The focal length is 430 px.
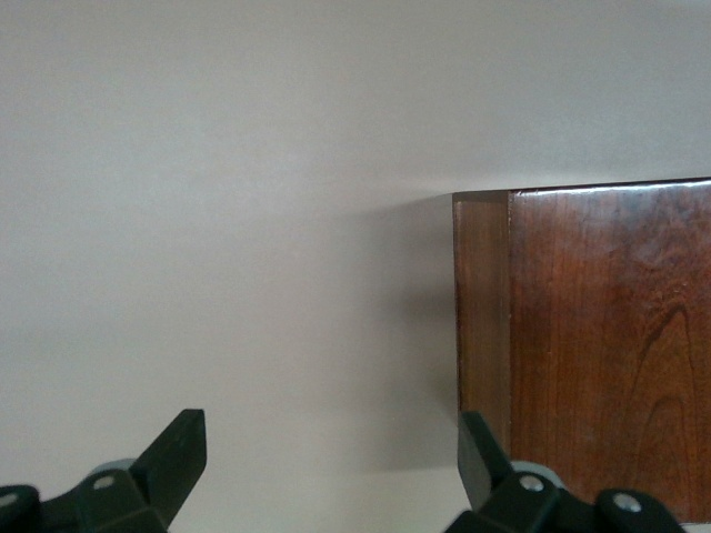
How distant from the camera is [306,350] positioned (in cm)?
61.7

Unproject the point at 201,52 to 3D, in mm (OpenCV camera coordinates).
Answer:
(-203, -282, 551)

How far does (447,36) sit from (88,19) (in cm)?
45.8

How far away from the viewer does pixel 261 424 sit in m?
0.634

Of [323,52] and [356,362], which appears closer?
[323,52]

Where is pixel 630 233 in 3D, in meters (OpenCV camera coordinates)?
(0.243, -0.034, 0.382)

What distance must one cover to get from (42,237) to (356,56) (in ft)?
1.607

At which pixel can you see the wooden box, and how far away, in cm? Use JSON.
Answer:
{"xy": [600, 344], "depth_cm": 39.8}

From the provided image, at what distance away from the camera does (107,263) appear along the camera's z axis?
0.593 meters

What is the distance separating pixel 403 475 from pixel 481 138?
50.3 centimetres

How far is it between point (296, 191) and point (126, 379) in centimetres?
36.8

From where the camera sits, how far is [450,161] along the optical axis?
0.577 m

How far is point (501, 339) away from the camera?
41.9 cm

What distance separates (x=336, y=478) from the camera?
64.9 cm

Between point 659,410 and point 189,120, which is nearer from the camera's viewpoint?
point 659,410

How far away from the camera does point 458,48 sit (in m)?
0.554

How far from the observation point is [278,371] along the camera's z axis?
621mm
